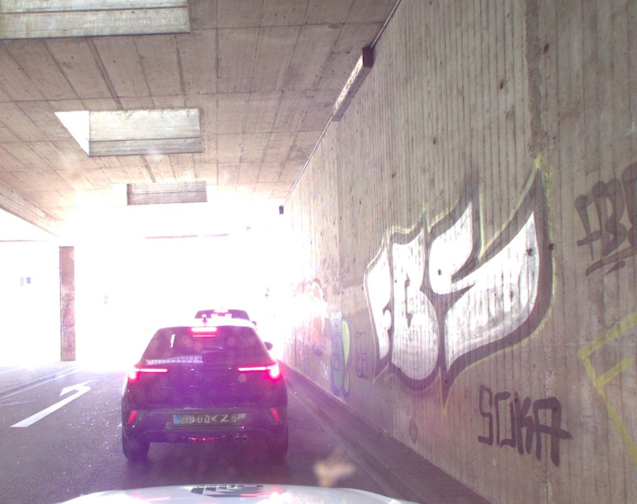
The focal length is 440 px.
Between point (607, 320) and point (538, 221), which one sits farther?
point (538, 221)

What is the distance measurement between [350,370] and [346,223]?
2285 mm

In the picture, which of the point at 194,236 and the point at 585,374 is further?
the point at 194,236

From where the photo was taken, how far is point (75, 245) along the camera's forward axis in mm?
14320

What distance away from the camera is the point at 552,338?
3074mm

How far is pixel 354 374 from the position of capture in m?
6.84

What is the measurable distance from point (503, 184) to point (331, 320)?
505 cm

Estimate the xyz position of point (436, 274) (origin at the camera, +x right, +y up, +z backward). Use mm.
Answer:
(1050, -240, -4527)

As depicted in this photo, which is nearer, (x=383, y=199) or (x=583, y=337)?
(x=583, y=337)

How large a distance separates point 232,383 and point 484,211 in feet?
8.73

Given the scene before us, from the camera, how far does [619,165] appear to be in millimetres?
2741

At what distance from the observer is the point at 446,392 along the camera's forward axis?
4.23 m

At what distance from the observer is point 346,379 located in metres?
7.24

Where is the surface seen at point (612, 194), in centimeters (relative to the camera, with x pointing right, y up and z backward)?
(146, 26, -274)

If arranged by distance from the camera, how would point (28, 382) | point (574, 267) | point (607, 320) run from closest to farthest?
1. point (607, 320)
2. point (574, 267)
3. point (28, 382)

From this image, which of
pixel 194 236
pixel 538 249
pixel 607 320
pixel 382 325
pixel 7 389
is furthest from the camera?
pixel 194 236

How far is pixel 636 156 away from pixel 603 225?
0.35m

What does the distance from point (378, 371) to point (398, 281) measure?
4.18 ft

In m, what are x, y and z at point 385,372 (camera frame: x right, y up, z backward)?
(0.78, -1.48, -5.62)

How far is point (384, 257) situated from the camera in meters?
5.82

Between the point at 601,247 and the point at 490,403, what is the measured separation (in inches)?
55.6

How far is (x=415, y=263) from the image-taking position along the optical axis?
195 inches

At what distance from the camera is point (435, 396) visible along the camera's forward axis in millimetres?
4441
